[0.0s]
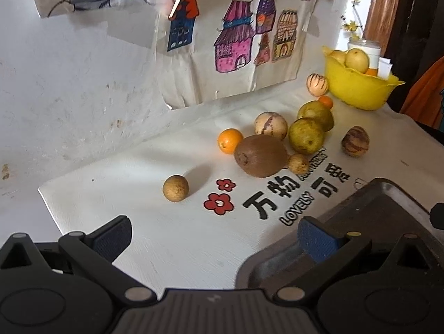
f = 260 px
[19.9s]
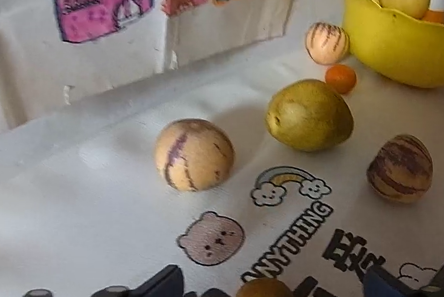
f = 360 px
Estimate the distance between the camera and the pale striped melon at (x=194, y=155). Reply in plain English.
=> Roughly 20.5 cm.
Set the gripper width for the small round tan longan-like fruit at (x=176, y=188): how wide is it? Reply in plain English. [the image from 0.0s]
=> Around 2.8 cm, I'd say.
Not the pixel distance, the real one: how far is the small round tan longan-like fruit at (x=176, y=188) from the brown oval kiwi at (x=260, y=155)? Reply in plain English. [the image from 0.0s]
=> I'd say 10.3 cm.
